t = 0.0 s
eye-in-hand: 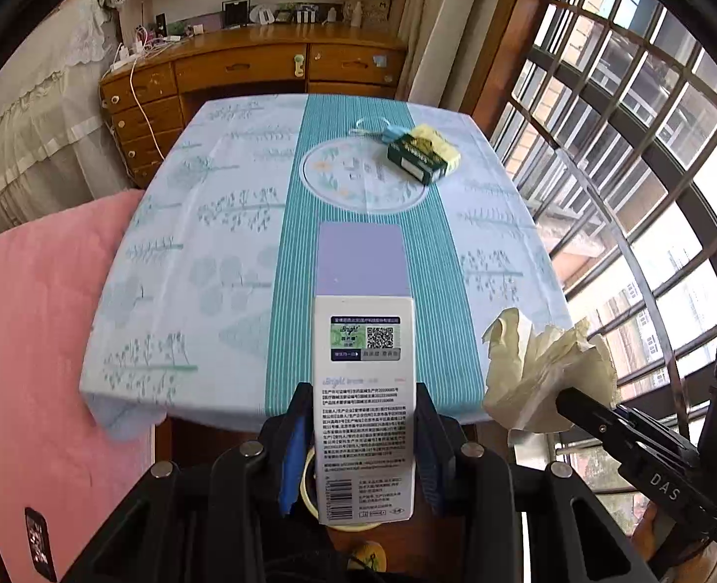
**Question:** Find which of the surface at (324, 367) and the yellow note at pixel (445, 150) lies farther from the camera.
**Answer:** The yellow note at pixel (445, 150).

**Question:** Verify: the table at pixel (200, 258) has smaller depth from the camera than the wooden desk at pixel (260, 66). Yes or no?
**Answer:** Yes.

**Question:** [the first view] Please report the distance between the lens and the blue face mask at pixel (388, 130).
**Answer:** 462 mm.

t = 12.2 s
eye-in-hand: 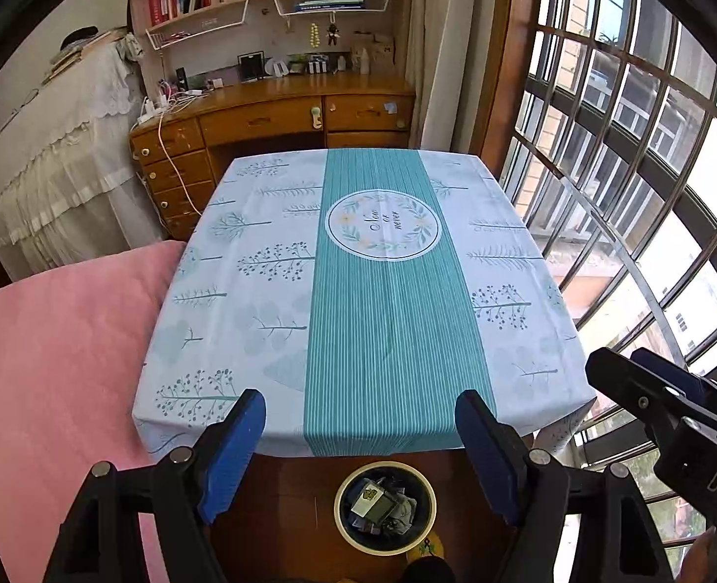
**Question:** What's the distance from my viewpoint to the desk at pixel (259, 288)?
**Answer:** 404 mm.

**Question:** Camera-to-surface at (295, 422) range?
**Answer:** 294 mm.

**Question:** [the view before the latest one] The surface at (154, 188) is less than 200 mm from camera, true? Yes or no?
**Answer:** No.

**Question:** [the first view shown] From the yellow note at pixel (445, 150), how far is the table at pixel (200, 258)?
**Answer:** 376 mm.

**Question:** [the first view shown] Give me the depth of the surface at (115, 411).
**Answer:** 249 mm.

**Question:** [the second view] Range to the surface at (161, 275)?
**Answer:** 577 mm.

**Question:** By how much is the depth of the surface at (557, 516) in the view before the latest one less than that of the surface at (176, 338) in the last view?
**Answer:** 306 mm.

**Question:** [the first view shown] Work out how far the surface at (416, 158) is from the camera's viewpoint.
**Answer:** 412 mm.

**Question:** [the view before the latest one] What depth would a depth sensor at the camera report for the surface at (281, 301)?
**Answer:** 301 mm.

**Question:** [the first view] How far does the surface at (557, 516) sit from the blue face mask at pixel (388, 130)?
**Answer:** 528 mm.

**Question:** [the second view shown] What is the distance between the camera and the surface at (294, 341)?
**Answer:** 354 mm.

